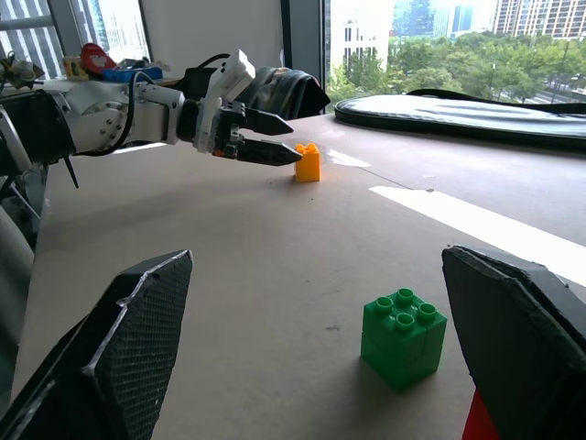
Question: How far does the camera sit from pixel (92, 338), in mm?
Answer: The depth is 61 mm.

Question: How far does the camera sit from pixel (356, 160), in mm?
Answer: The depth is 510 mm.

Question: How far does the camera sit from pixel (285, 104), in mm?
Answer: The depth is 933 mm.

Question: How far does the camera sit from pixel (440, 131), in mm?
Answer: The depth is 606 mm.

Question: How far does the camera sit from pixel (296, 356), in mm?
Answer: The depth is 212 mm.

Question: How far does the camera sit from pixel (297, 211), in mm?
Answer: The depth is 375 mm.

